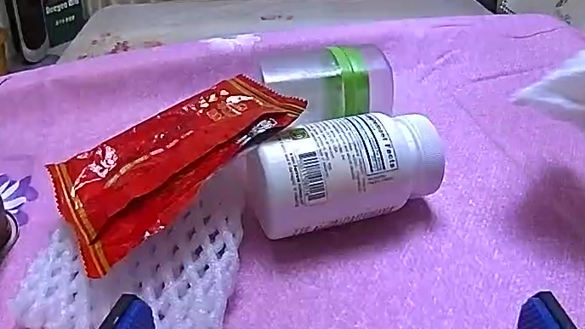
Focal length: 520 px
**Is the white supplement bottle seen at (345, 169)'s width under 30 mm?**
no

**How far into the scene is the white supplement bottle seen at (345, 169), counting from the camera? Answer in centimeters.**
21.4 cm

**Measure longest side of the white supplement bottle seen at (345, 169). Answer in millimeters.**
87 mm

